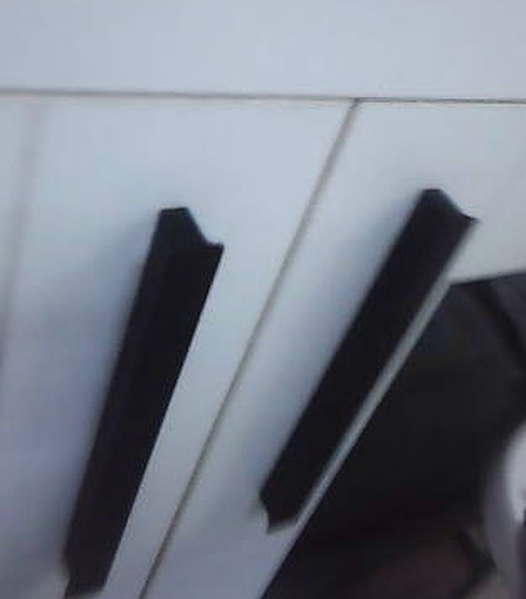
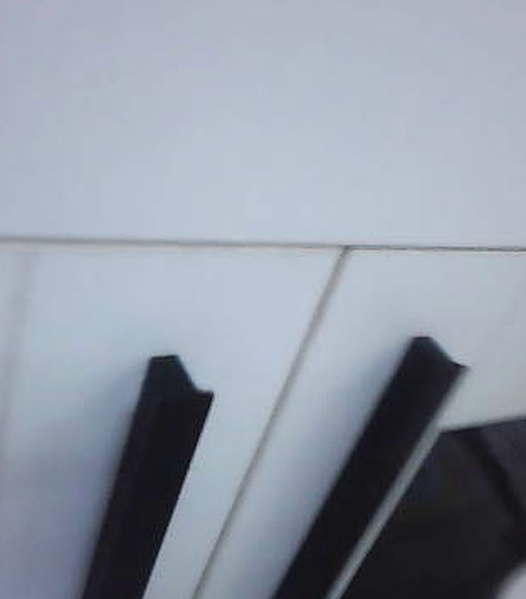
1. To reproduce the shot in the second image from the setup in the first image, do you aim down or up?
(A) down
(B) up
B
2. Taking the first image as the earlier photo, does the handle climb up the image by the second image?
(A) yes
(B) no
B
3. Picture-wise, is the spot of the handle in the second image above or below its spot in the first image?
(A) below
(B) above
A
